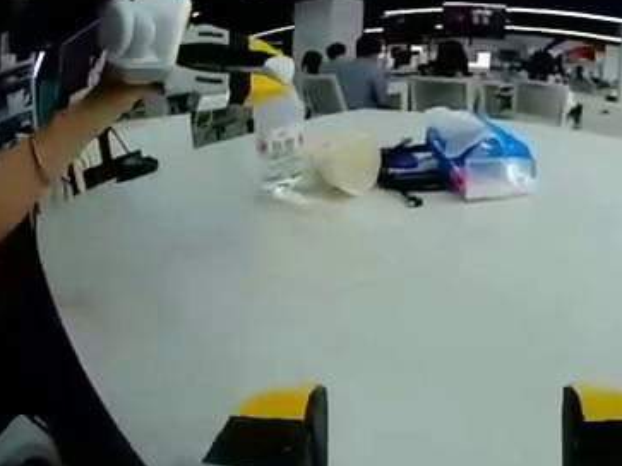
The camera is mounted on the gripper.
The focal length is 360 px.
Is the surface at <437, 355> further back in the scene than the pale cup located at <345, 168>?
nope
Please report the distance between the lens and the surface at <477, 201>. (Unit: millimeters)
395mm
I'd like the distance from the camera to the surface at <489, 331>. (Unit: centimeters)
20.2cm
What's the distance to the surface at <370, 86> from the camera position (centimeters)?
270.1cm
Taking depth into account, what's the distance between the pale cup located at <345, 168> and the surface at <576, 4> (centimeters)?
642.3cm
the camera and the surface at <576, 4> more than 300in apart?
nope
